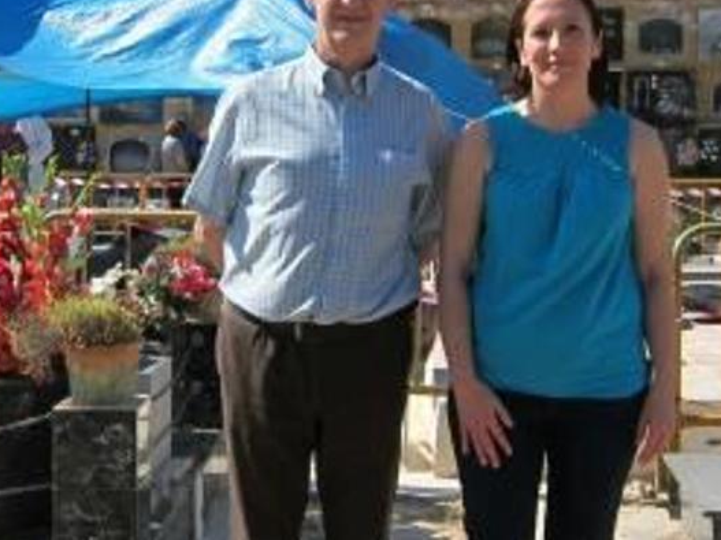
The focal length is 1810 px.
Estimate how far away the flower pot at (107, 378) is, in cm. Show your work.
Edge pixels: (65, 361), (140, 361)
Physical size ~ 19.6 cm
Size in the image = 140 - 65 = 75 px
Depth = focal length * physical size / size in the image = 1810 * 19.6 / 75 = 473.0 cm
